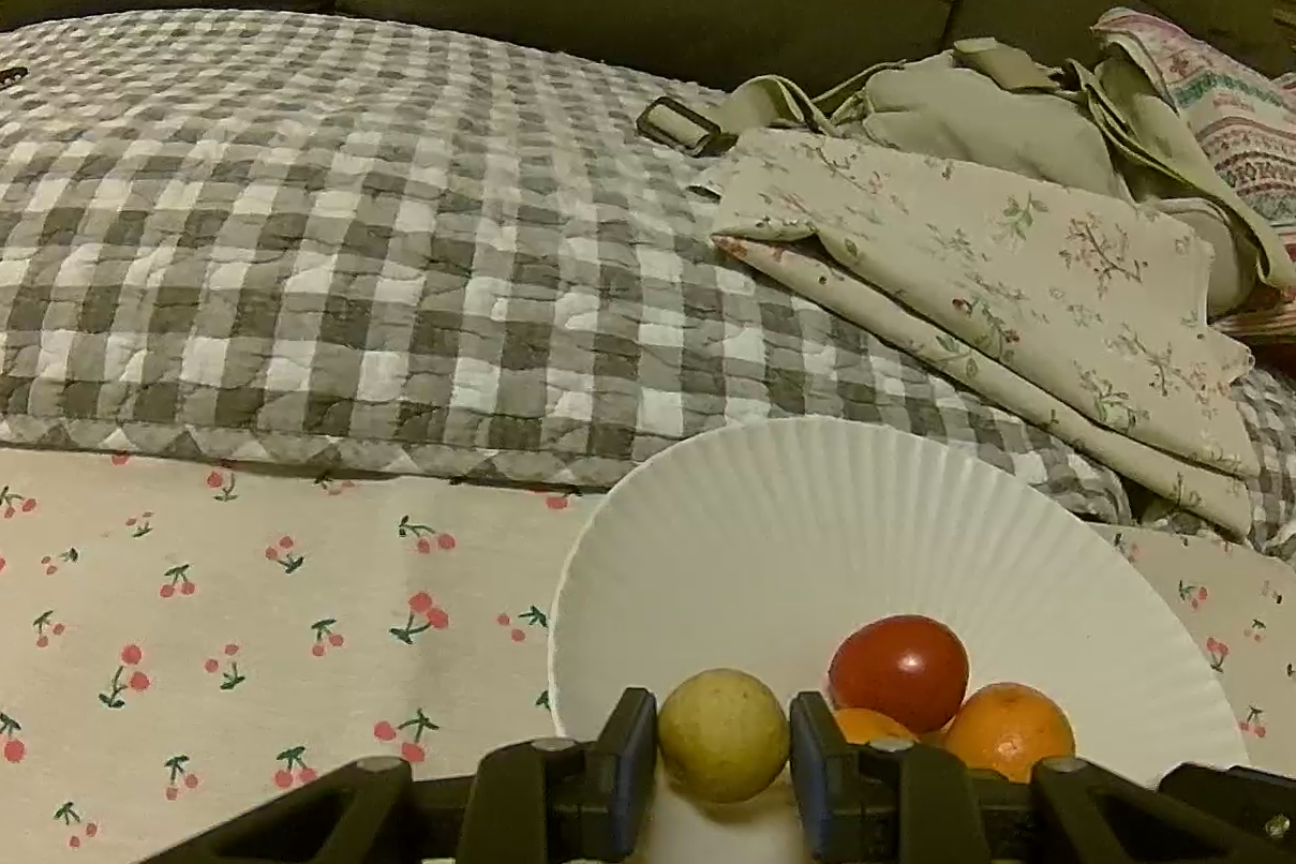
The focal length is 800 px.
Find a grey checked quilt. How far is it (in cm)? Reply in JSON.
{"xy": [272, 238], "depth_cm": 23.0}
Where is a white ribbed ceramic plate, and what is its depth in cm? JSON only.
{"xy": [748, 548], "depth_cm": 23.6}
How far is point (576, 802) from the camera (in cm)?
10.3
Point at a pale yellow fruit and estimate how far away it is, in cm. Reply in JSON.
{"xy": [719, 727], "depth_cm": 14.5}
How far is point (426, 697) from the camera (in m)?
0.19
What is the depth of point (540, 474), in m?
0.25
